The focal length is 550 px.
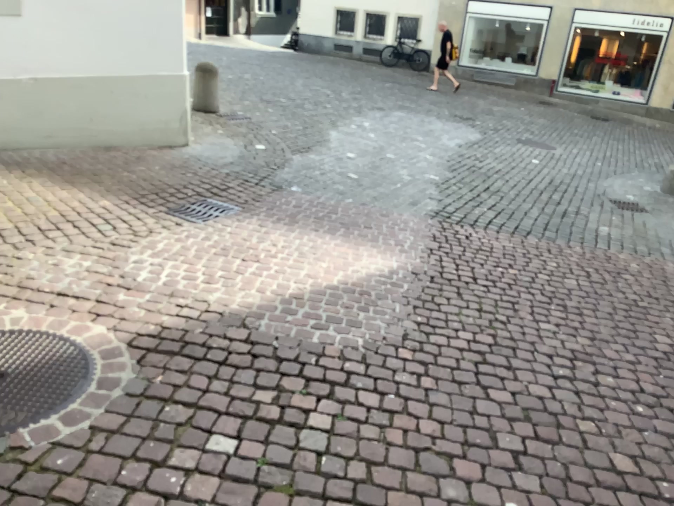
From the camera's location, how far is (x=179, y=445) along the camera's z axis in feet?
6.30

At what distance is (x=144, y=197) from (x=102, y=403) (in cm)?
265

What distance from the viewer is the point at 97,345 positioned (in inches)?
95.5

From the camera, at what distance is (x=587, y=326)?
10.9 ft

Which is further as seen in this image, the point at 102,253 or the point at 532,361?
the point at 102,253

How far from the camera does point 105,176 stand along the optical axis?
486 cm

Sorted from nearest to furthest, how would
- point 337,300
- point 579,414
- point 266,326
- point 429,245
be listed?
point 579,414, point 266,326, point 337,300, point 429,245

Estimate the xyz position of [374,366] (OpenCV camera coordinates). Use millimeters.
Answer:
(199, 530, 2588)

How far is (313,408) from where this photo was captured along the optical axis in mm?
2223

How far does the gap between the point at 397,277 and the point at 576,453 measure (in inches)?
67.4

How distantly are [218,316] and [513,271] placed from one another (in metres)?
2.29

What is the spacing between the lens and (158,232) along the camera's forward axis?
12.5 feet

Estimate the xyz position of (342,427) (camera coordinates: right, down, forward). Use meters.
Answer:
(0.04, 0.67, 2.14)

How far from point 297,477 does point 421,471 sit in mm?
451

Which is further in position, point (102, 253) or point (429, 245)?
point (429, 245)

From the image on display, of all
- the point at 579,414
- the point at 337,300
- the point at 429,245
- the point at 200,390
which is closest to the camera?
the point at 200,390

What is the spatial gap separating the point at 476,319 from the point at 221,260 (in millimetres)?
1605

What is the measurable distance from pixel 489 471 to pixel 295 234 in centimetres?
248

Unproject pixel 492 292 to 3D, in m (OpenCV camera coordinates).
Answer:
(1.06, 0.26, 3.63)

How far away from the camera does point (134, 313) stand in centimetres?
273

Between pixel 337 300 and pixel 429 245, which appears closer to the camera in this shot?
pixel 337 300

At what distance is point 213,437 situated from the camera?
198 cm

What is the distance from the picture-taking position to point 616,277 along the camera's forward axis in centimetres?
424
